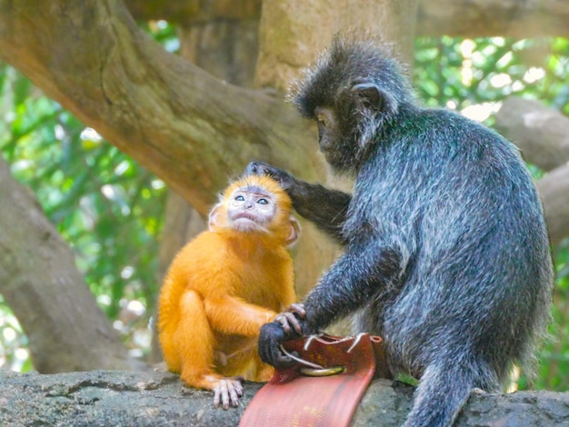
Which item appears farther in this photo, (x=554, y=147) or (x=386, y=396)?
(x=554, y=147)

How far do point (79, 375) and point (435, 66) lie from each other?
26.0 feet

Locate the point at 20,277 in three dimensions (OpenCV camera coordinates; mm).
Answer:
(-1620, 393, 9977)

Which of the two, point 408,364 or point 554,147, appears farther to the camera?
point 554,147

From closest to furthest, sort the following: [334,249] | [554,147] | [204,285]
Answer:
[204,285]
[334,249]
[554,147]

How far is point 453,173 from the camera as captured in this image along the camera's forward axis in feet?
21.6

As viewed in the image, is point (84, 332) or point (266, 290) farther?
point (84, 332)

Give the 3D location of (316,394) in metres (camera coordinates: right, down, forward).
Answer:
(0.12, 0.65, 5.87)

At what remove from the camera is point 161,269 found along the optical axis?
39.5 feet

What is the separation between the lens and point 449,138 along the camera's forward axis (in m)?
6.78

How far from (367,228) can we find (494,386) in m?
0.89

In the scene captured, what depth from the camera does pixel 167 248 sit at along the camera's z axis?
39.1 ft

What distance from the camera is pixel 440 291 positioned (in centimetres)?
622

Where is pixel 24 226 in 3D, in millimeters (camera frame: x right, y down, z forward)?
(-1622, 82, 10125)

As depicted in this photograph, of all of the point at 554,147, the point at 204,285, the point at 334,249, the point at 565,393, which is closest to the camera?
the point at 565,393

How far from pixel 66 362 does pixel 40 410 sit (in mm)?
4064

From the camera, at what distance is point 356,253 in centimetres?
650

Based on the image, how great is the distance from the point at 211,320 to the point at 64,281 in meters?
3.92

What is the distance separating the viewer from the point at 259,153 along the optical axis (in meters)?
9.59

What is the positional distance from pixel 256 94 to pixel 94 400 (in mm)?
3884

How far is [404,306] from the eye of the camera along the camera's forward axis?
634cm

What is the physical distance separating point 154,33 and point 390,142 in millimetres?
7127

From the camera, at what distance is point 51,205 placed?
50.0ft
